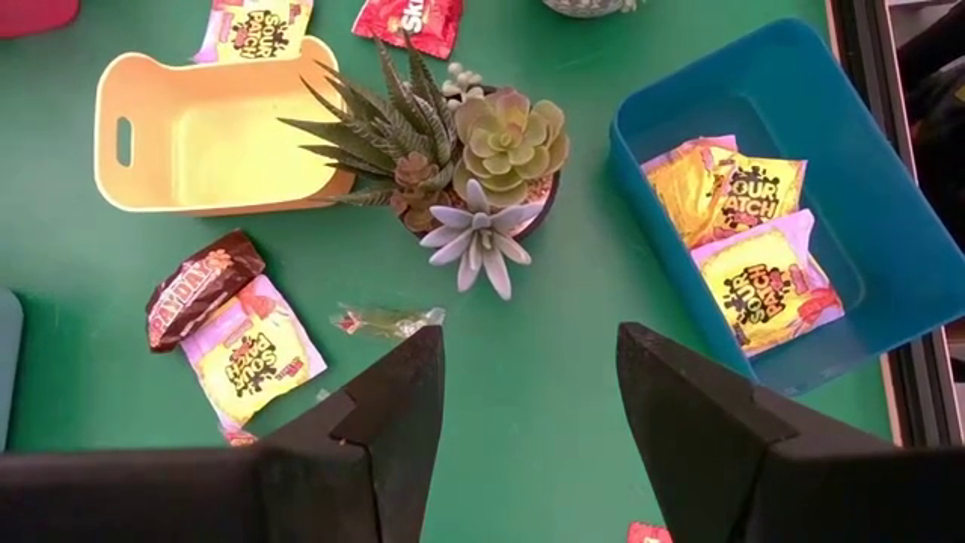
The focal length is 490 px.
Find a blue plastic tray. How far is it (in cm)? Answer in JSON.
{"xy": [765, 91], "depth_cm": 31.8}
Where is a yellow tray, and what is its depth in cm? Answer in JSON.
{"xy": [213, 160], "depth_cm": 35.0}
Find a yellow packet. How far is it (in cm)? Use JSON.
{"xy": [257, 30], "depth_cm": 35.5}
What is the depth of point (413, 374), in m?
0.079
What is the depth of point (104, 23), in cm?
37.4
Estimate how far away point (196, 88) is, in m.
0.341
